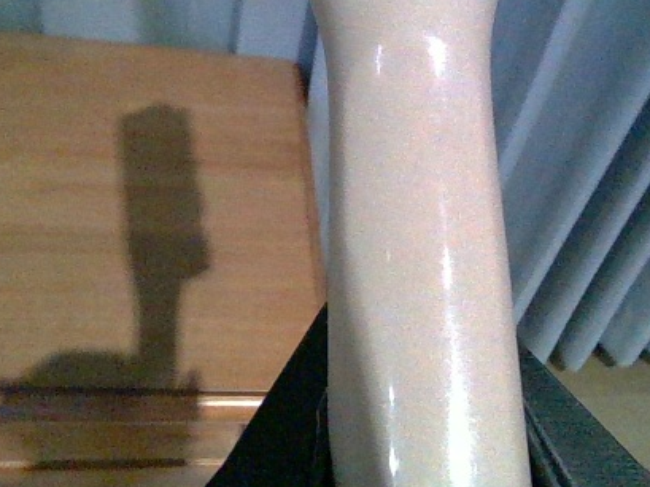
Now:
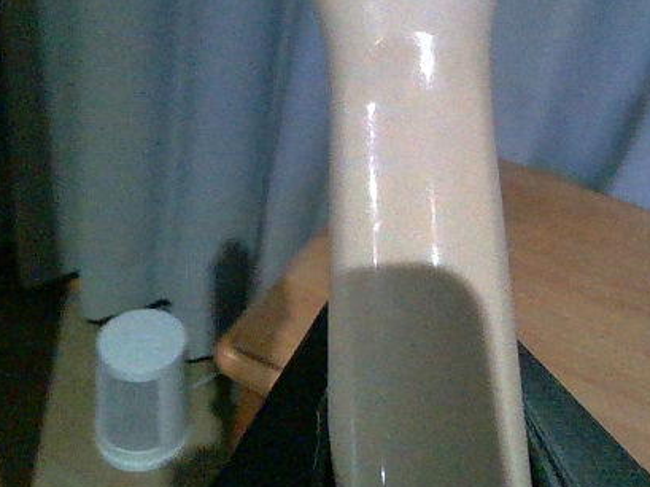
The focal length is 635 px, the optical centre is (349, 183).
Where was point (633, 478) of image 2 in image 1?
on the gripper
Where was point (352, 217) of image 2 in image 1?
moved
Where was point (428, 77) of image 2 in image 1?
moved
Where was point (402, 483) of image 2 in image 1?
moved
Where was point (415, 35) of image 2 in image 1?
moved
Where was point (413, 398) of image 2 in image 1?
moved
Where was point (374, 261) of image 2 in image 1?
moved
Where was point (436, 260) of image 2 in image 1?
moved
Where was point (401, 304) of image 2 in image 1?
moved
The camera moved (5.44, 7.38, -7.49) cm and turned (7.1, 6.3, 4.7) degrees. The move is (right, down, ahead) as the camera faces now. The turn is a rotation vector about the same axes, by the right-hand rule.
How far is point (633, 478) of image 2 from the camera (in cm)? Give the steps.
Same point in image 1: it moves with the camera, so can't triangulate
Depth by eye ≈ 6.5 cm
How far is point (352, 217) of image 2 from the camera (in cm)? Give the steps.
Same point in image 1: it moved, so can't triangulate
Depth by eye ≈ 7.9 cm
